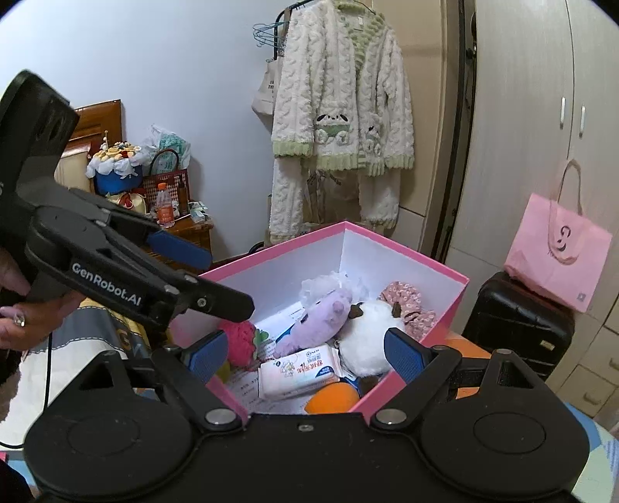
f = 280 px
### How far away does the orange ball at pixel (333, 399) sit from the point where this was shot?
255 millimeters

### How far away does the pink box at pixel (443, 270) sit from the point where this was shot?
329 millimeters

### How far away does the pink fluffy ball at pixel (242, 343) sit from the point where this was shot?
298 millimeters

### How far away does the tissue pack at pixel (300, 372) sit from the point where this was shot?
279 millimeters

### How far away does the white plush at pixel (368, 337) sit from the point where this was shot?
279 millimeters

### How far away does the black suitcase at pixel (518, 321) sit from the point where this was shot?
657 millimeters

